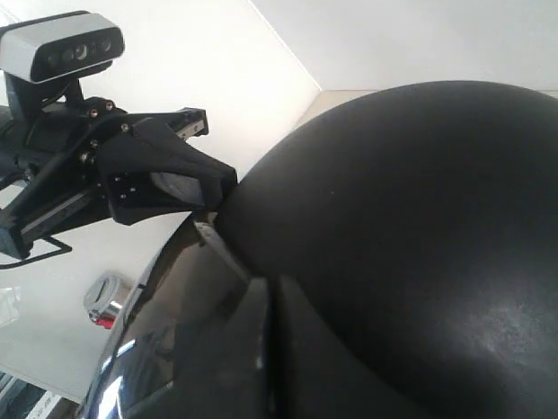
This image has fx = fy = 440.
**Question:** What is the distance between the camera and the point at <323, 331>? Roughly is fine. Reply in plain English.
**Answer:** The point at <323, 331> has a depth from the camera of 9 centimeters.

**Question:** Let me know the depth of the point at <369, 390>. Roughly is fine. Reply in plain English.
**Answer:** Relative to the camera, the point at <369, 390> sits at a depth of 7 centimeters.

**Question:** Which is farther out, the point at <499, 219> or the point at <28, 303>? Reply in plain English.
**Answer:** From the camera's viewpoint, the farther of the point at <499, 219> and the point at <28, 303> is the point at <28, 303>.

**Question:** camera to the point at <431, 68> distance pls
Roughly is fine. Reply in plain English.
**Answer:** The scene depth at the point at <431, 68> is 73 centimeters.

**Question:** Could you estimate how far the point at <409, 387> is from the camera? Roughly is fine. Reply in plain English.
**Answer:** The point at <409, 387> is at a depth of 10 centimeters.

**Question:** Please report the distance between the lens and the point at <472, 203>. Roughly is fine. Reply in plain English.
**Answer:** The camera is separated from the point at <472, 203> by 12 centimeters.

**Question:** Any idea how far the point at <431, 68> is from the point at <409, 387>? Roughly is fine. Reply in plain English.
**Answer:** Taking depth into account, the point at <431, 68> and the point at <409, 387> are 72 centimeters apart.

